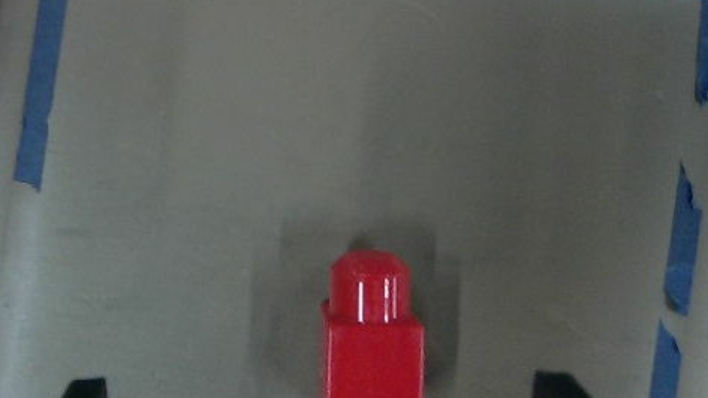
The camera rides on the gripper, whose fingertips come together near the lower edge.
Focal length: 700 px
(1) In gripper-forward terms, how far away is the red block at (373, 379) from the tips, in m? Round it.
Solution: The red block at (373, 379): 0.06 meters.
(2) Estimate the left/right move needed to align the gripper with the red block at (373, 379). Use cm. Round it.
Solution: Maybe 2 centimeters right.
